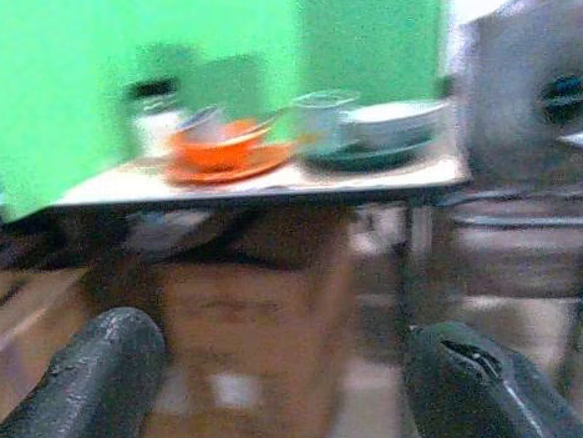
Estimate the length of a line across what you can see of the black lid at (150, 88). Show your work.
Physical size ≈ 9.0 cm
Edge pixels: (128, 92), (175, 85)
Size in pixels = √((175 − 128)² + (92 − 85)²) = 48 px
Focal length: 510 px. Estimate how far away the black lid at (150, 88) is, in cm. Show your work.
Distance = focal length × physical size ÷ size in pixels = 510 × 9.0 ÷ 48 = 95.6 cm
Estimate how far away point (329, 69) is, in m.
0.93
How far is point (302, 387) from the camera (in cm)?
100.4
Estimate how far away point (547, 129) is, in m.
1.07
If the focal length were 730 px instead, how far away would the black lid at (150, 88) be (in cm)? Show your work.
Distance = focal length × physical size ÷ size in pixels = 730 × 9.0 ÷ 48 = 136.9 cm
